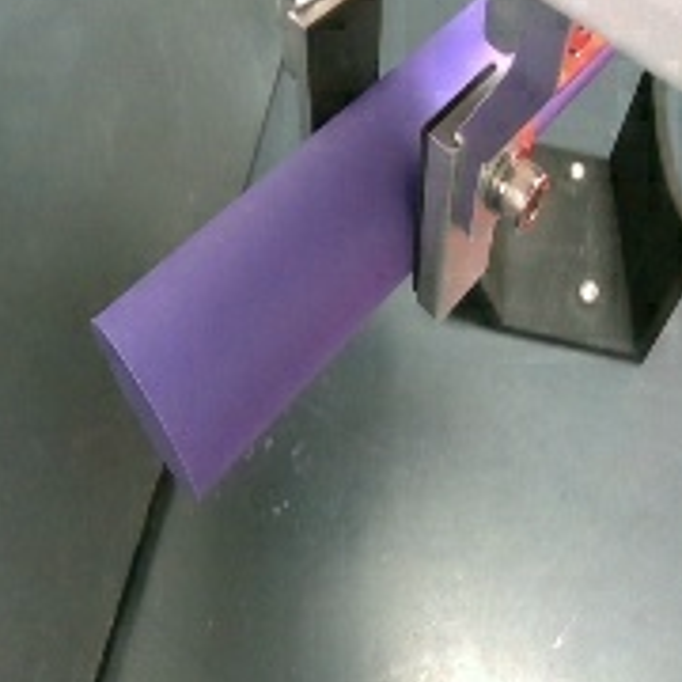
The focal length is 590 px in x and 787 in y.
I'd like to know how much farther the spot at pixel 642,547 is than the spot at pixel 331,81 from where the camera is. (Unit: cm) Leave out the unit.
12.3
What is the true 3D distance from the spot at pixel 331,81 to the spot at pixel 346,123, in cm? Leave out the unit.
1.3
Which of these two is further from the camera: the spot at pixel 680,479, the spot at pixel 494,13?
spot at pixel 680,479
